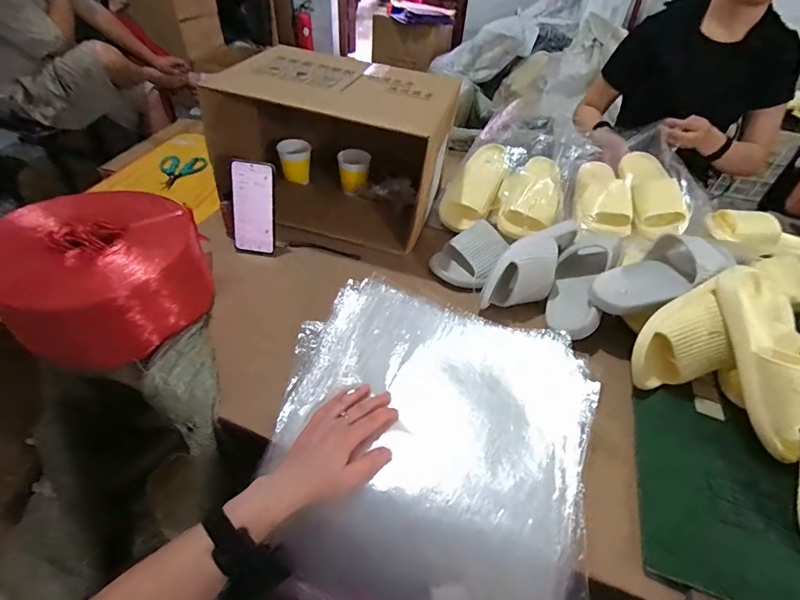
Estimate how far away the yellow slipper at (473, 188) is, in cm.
87.8
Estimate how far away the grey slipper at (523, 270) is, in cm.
71.1
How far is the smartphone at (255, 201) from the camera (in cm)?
72.2
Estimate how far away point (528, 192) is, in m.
0.813
